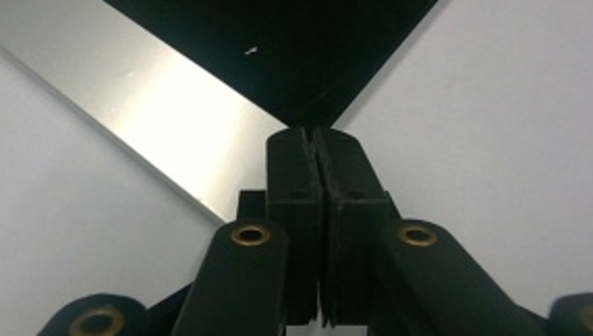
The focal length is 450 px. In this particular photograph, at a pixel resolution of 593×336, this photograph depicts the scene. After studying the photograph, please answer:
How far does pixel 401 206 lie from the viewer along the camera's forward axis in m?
0.11

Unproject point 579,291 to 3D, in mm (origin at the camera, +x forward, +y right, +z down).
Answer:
(105, 65, 29)

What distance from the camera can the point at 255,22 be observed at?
0.416ft

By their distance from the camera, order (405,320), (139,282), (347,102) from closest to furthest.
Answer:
(405,320)
(139,282)
(347,102)

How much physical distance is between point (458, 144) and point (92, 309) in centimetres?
9.7

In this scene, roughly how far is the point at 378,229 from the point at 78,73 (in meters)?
0.10

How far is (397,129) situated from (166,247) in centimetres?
6.6

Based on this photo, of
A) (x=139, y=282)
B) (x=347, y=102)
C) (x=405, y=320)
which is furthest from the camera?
(x=347, y=102)

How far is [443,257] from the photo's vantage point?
70mm

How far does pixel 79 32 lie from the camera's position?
13.0cm

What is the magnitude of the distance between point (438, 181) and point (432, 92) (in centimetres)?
2.7

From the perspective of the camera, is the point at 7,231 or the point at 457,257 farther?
the point at 7,231

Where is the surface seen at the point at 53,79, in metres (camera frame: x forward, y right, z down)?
(0.124, -0.068, -0.025)

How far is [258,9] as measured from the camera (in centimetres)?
12.9

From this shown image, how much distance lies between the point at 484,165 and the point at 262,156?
0.188 feet

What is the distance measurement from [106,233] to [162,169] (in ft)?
0.07

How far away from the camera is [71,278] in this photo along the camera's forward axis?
0.10m

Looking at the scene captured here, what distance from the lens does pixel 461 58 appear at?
0.13 metres

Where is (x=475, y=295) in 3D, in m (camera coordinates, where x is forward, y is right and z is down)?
(0.062, 0.024, 0.017)

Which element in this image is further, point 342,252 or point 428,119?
point 428,119

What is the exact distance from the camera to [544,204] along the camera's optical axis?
11.4 cm

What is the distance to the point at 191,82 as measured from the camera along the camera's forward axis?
0.409ft

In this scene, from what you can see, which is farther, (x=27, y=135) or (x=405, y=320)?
(x=27, y=135)
